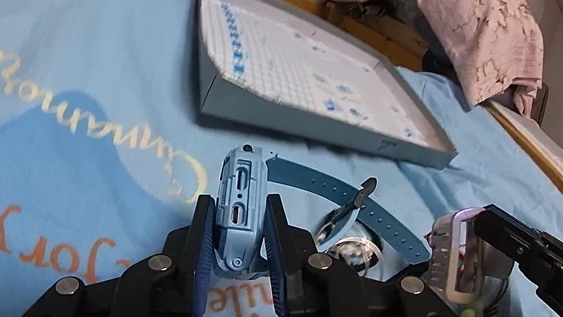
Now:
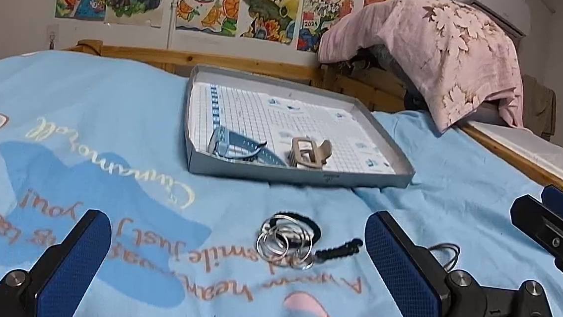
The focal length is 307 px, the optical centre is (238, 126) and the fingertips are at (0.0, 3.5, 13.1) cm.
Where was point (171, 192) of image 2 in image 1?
[172, 172]
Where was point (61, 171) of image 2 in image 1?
out of view
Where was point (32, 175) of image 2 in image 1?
out of view
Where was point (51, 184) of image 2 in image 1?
out of view
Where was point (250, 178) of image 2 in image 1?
[285, 134]
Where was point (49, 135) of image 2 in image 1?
out of view
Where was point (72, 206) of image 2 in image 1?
[1, 217]
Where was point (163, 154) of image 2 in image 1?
[159, 91]
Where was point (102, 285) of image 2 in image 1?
out of view
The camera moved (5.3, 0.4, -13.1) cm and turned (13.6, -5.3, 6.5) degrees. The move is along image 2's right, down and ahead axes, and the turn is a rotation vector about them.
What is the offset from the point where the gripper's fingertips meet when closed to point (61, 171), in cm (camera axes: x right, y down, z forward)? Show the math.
In image 1: out of view, so can't triangulate
Depth by eye ≈ 24.8 cm
Right of the camera ≈ -16.4 cm
Down from the camera ≈ 4.2 cm
From the fingertips = (right, down, depth) - fingertips = (-16.4, 4.2, 24.8) - (0.0, 3.5, 13.1) = (-16.4, 0.7, 11.7) cm
Would the fingertips close on that exact spot? no
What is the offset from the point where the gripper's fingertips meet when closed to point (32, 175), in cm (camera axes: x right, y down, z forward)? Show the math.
In image 1: out of view, so can't triangulate
Depth by eye ≈ 21.9 cm
Right of the camera ≈ -17.9 cm
Down from the camera ≈ 4.2 cm
From the fingertips = (right, down, depth) - fingertips = (-17.9, 4.2, 21.9) - (0.0, 3.5, 13.1) = (-17.9, 0.7, 8.8) cm
Would the fingertips close on that exact spot? no
